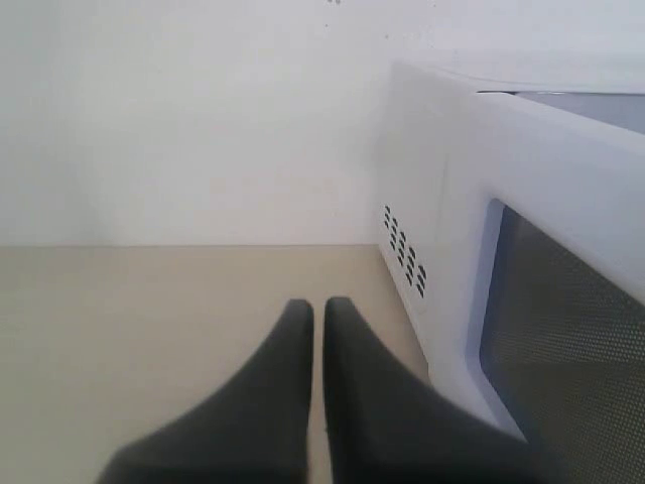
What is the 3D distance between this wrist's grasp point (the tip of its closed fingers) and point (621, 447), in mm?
196

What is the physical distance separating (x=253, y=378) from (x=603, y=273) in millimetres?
212

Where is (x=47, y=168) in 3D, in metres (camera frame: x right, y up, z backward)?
(-0.329, 0.061, -0.605)

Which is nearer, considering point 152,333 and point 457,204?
point 457,204

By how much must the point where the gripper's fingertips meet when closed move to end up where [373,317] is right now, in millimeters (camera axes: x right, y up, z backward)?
(55, -72, -411)

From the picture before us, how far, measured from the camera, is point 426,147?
463 millimetres

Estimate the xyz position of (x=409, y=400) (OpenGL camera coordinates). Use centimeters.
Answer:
(1.3, -2.6, -7.2)

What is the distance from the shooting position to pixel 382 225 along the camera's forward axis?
2.092ft

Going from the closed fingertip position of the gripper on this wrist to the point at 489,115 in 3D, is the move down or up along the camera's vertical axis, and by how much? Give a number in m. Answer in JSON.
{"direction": "up", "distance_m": 0.102}

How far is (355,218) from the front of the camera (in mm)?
662

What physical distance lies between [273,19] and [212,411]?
54.2 centimetres

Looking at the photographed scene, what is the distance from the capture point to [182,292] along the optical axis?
569 millimetres

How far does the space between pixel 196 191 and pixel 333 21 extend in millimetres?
262

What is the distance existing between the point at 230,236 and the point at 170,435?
1.996 ft

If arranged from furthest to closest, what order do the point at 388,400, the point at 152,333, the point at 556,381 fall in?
the point at 152,333, the point at 556,381, the point at 388,400

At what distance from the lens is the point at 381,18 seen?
1.832ft

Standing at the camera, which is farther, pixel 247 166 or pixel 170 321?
pixel 247 166

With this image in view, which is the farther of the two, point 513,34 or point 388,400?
point 513,34

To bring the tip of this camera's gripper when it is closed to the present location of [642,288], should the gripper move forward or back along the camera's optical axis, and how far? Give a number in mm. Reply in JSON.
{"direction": "forward", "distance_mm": 90}

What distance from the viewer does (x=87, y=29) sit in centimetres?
54.1

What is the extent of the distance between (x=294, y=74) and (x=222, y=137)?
11.6 cm

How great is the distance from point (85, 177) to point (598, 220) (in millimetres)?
566

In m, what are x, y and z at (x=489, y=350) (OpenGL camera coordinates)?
(0.125, -0.097, -0.369)

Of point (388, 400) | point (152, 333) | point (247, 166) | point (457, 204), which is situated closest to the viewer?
point (388, 400)

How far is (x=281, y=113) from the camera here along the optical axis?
0.594 meters

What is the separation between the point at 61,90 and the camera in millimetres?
566

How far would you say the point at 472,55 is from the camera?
1.914 ft
